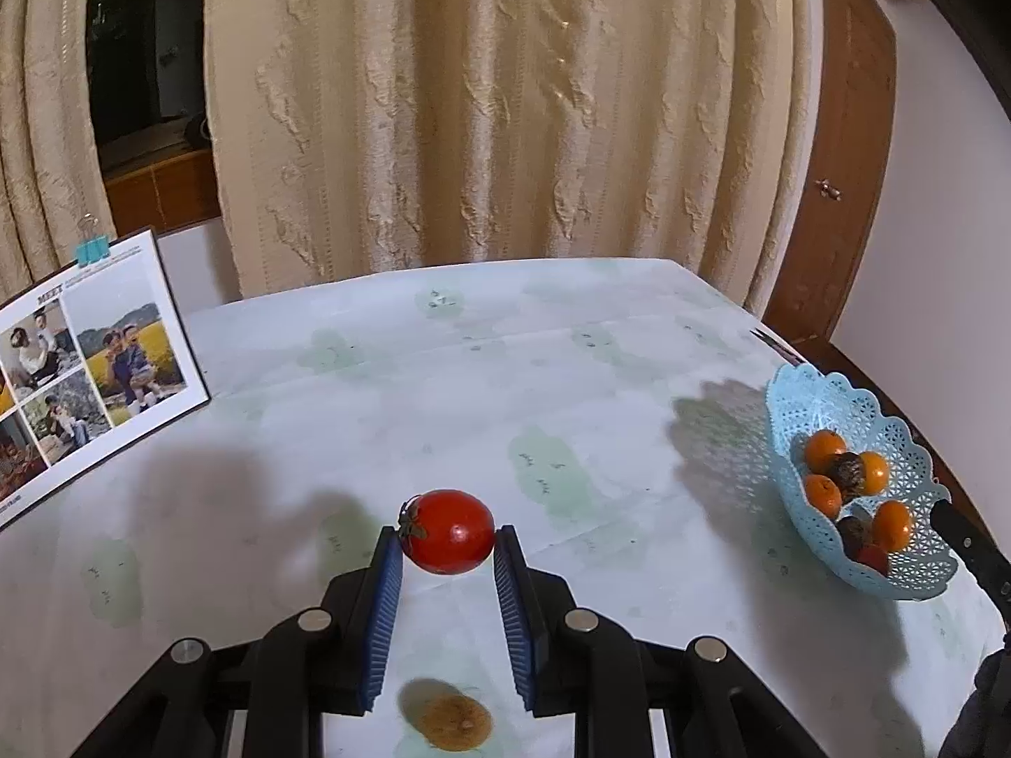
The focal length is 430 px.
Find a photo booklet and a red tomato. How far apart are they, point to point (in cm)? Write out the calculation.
Photo booklet: pixel (85, 363), depth ≈ 21.8 cm
Red tomato: pixel (446, 534), depth ≈ 11.6 cm
Offset in the image plane ≈ 26.4 cm
Depth offset = 21.8 − 11.6 = 10.2 cm
Straight-line distance = √(offset in the image plane² + depth offset²) = √(26.4² + 10.2²) = 28.3 cm
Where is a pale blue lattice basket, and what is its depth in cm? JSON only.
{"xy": [807, 401], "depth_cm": 25.8}
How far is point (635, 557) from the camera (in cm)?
20.7
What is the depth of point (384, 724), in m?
0.148
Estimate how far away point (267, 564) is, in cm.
20.1
